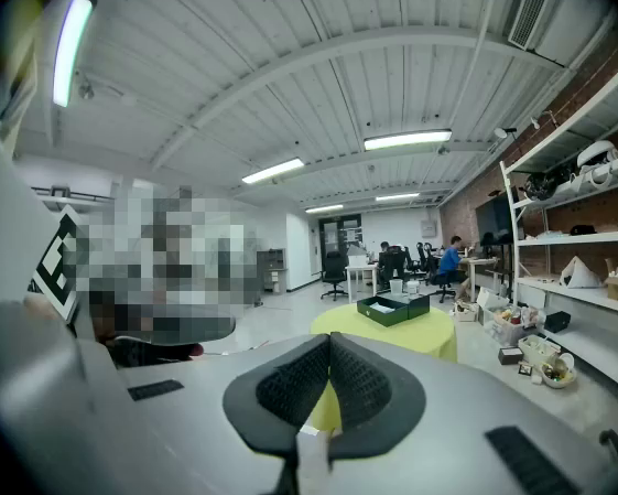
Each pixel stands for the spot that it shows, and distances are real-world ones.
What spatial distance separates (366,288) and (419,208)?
11.276 feet

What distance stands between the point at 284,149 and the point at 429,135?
2437 mm

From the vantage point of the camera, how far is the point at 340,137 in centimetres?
261.1

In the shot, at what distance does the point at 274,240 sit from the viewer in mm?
5299

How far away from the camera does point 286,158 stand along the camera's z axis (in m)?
3.210

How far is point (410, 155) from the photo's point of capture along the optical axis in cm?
261.0

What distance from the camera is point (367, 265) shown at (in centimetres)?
338.4

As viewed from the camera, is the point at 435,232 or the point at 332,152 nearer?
the point at 332,152

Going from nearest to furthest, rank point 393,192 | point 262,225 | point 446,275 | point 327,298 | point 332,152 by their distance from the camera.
point 446,275 → point 332,152 → point 327,298 → point 393,192 → point 262,225

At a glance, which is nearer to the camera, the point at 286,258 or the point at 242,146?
the point at 242,146

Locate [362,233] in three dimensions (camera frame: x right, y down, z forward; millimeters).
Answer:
(1895, -514, 5649)

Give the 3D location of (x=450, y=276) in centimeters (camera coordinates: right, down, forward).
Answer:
(263.8, 53.5, 246.3)

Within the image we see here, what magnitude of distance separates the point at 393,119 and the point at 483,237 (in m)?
2.583

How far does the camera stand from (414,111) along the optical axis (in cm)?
177.9

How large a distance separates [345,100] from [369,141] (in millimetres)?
665

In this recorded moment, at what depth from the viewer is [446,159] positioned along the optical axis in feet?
9.461

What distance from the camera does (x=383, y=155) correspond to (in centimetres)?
278.7

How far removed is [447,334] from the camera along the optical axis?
42.4 centimetres

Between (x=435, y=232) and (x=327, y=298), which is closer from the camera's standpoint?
(x=327, y=298)

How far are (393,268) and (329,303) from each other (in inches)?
63.77

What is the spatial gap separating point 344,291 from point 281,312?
5.685ft

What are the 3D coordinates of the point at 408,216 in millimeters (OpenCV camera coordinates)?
(3452, -1114, 5181)

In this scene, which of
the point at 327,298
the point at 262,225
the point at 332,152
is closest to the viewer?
the point at 332,152
